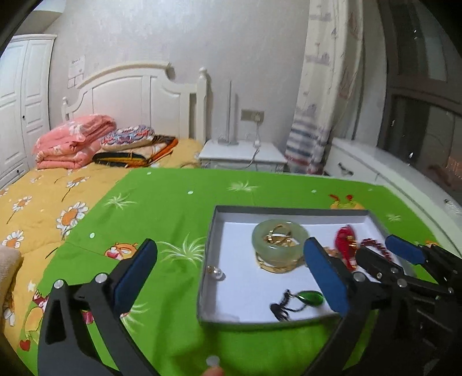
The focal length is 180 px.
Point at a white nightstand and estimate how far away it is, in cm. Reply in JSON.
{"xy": [215, 156], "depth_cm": 101.7}
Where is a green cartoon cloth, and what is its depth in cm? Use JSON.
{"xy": [169, 206], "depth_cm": 30.0}
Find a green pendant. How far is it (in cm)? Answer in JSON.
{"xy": [310, 298], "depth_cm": 15.3}
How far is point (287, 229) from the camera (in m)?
0.22
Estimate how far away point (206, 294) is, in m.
0.16
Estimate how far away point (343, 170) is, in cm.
72.1
